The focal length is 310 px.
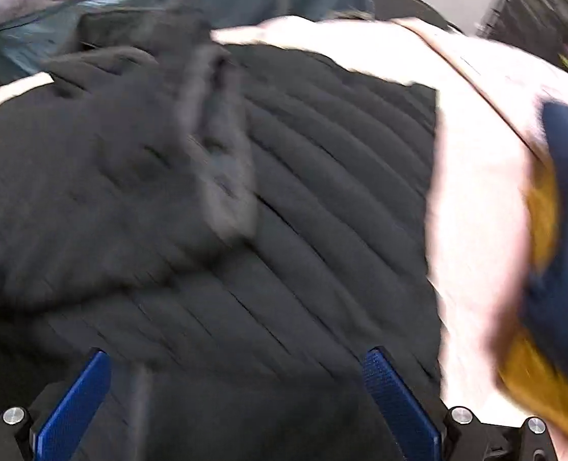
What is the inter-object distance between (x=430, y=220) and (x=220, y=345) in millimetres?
179

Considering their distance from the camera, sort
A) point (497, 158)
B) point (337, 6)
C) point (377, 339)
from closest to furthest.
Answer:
point (377, 339)
point (497, 158)
point (337, 6)

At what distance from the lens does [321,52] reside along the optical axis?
0.292m

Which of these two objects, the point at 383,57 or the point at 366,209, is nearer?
the point at 366,209

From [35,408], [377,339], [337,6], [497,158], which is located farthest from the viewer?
[337,6]

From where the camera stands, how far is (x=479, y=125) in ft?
0.890

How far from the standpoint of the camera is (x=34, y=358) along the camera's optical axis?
149 mm

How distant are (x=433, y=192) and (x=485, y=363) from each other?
143mm

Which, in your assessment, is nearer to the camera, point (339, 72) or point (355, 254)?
point (355, 254)

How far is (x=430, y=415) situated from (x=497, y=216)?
0.765ft

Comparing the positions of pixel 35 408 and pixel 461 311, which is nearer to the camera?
pixel 35 408

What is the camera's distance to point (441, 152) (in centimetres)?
25.5

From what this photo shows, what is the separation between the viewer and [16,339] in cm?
15.0

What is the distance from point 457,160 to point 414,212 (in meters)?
0.094

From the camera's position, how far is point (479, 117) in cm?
27.5

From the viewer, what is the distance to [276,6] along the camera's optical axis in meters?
0.585

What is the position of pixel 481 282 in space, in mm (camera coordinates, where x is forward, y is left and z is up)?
(216, -162, -36)

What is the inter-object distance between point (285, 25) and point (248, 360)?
34.7cm

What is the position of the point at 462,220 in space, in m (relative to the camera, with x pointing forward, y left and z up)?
(0.232, -0.149, 0.012)

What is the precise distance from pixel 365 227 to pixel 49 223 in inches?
8.44

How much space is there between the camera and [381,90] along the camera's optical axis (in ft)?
0.884

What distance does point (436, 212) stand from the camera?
233mm

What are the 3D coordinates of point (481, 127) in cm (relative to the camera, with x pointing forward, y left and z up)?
(27.0, -21.0, 11.2)
